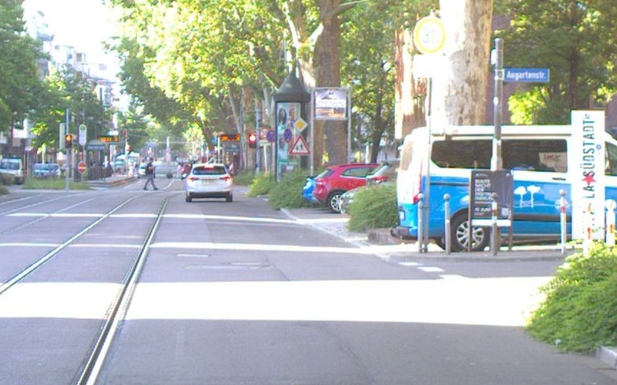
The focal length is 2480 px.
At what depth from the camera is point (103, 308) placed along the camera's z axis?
2467cm

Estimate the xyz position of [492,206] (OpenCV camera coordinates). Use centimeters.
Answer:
(287, 22, 3886)

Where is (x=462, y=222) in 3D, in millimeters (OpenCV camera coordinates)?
(2485, 479, 40175)

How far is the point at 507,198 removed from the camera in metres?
38.9

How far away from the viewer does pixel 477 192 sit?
40.2 meters

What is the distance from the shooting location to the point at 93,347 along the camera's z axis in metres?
19.7

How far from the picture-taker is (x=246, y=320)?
22.9m

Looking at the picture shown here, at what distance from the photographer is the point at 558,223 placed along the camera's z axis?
40.3 m

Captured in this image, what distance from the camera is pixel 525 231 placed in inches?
1587

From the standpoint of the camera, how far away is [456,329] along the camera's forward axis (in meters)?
21.8

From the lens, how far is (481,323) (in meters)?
22.5
